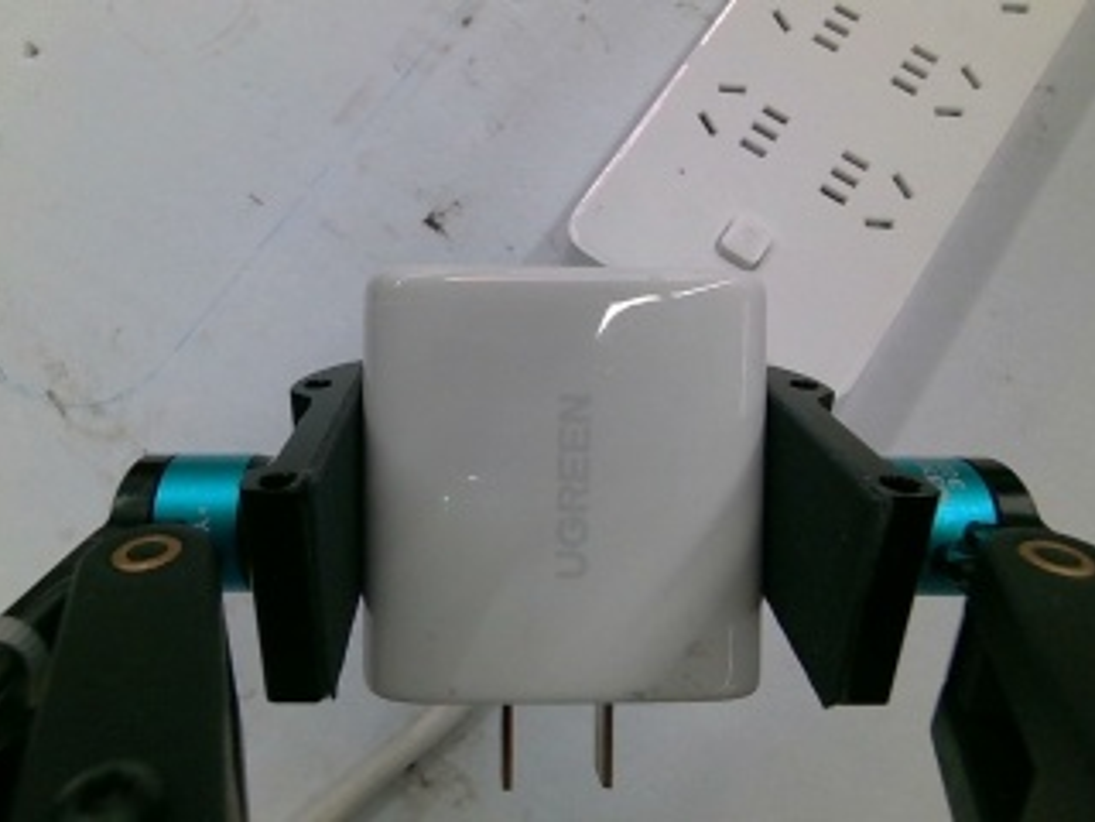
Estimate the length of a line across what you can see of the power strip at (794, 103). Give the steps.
Physical size ≈ 8.4 cm
Edge pixels: (701, 46), (961, 205)
Apparent size = √((961 - 701)² + (205 - 46)²) = 305 px
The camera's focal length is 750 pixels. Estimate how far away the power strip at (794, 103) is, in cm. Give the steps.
Distance from the camera = focal length · physical size / apparent size = 750 · 8.4 / 305 = 20.7 cm
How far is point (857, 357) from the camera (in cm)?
19.0
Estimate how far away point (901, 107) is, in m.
0.208
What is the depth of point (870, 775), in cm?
19.3
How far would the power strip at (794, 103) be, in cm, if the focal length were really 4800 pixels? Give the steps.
Distance from the camera = focal length · physical size / apparent size = 4800 · 8.4 / 305 = 132.2 cm
